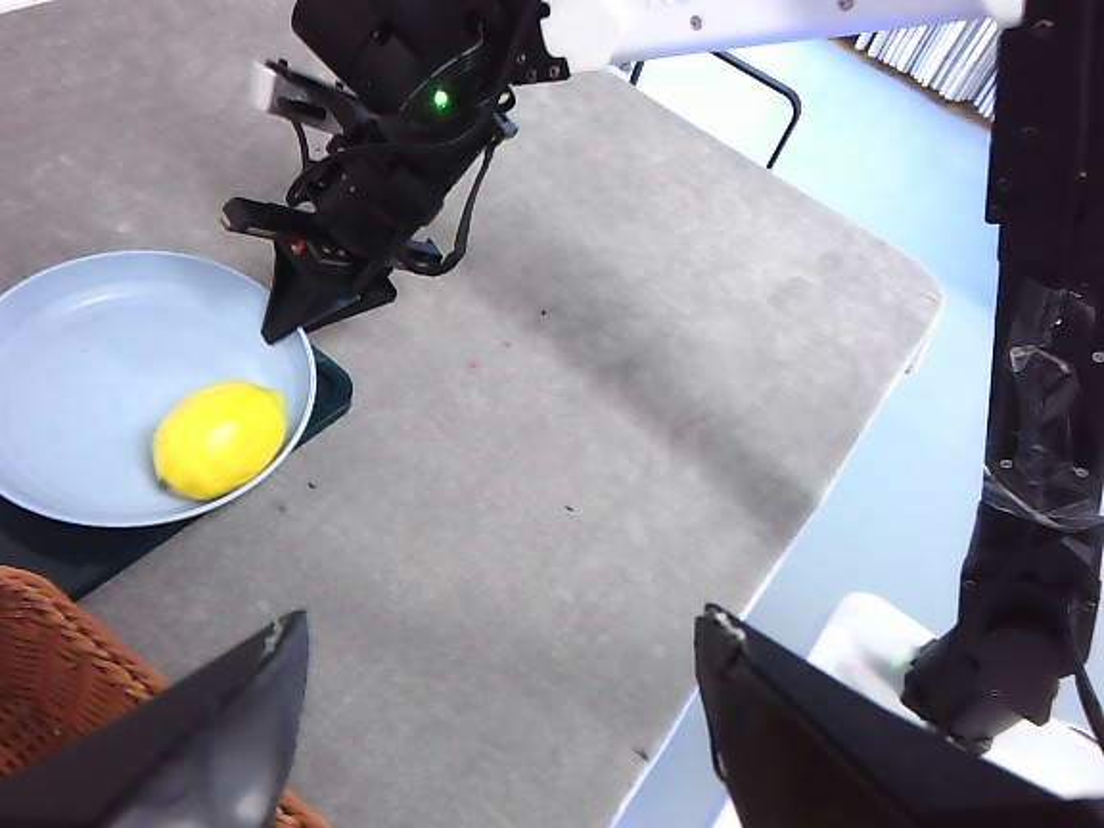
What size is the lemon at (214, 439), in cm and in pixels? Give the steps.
Real size ≈ 7.7 cm
Edge pixels: (155, 466), (285, 408)
Size in pixels = √((285 − 155)² + (466 − 408)²) = 142 px
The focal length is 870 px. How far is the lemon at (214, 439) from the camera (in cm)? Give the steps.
Distance from the camera = focal length × real size / size in pixels = 870 × 7.7 / 142 = 47.2 cm
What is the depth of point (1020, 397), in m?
0.424
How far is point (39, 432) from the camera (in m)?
0.513
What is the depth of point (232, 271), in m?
0.603
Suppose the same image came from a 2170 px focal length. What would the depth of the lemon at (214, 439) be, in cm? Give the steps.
Distance from the camera = focal length × real size / size in pixels = 2170 × 7.7 / 142 = 117.7 cm
